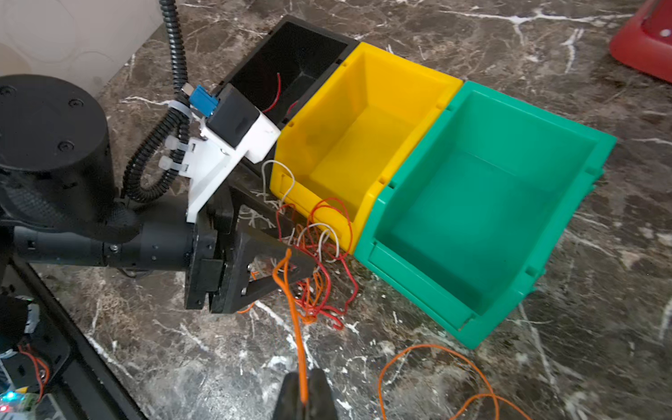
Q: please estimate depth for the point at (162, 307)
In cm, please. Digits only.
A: 33.5
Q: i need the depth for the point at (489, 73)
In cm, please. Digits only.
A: 39.7
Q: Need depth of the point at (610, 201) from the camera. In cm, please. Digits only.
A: 31.2
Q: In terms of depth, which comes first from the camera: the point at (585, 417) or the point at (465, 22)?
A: point at (585, 417)
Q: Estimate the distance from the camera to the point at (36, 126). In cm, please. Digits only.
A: 12.6
